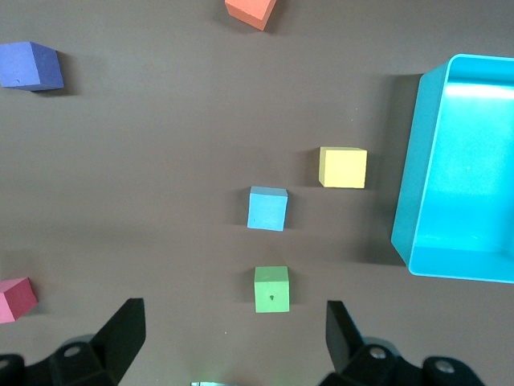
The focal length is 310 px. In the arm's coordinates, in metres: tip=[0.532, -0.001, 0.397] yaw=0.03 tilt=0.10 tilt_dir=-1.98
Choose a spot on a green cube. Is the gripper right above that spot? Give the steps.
Green cube: at (271, 279)
Going straight down, the gripper lands at: (259, 182)
Offset right in the image ≈ 0.021 m
Offset up in the image ≈ -0.166 m
Image right, in the arm's axes = (cos(yaw), sin(yaw)) = (cos(0.03), sin(0.03)) = (1.000, 0.030)
Image up, in the arm's axes = (-sin(yaw), cos(yaw)) = (-0.030, 1.000)
Move = offset right × image right + offset up × image up = 0.021 × (1.000, 0.030) + (-0.166) × (-0.030, 1.000) = (0.026, -0.165) m
Target = tip + move = (0.532, -0.001) + (0.026, -0.165) = (0.558, -0.166) m
Length of the move = √(0.026² + (-0.165)²) = 0.167 m
Lined up (within 0.02 m)? 0.167 ≥ 0.02, so no
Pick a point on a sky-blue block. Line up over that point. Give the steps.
Sky-blue block: at (268, 201)
Going straight down, the gripper lands at: (259, 182)
Offset right in the image ≈ 0.015 m
Offset up in the image ≈ -0.022 m
Image right, in the arm's axes = (cos(yaw), sin(yaw)) = (cos(0.03), sin(0.03)) = (1.000, 0.030)
Image up, in the arm's axes = (-sin(yaw), cos(yaw)) = (-0.030, 1.000)
Move = offset right × image right + offset up × image up = 0.015 × (1.000, 0.030) + (-0.022) × (-0.030, 1.000) = (0.016, -0.022) m
Target = tip + move = (0.532, -0.001) + (0.016, -0.022) = (0.548, -0.023) m
Length of the move = √(0.016² + (-0.022)²) = 0.027 m
Lined up before the move (within 0.02 m)? 0.027 ≥ 0.02, so no
